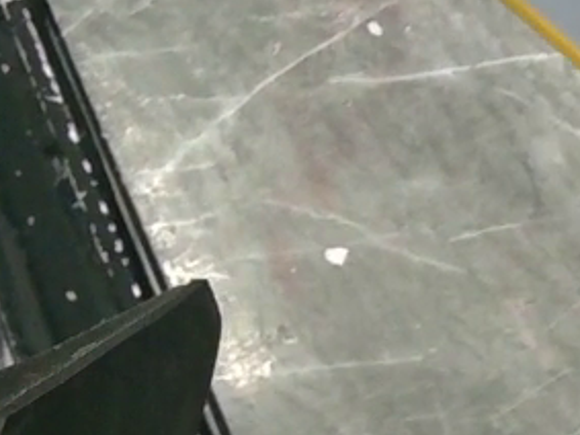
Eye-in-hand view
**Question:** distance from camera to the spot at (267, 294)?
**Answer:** about 0.400 meters

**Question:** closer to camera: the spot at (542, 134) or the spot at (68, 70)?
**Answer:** the spot at (542, 134)

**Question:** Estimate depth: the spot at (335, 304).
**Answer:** about 0.389 meters

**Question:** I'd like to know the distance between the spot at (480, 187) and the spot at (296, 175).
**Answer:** about 0.083 meters

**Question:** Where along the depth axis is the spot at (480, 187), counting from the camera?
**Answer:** about 0.380 meters

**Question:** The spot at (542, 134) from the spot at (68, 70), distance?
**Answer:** about 0.227 meters

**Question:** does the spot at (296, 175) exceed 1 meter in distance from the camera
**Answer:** no

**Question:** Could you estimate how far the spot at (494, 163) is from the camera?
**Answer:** about 0.380 meters

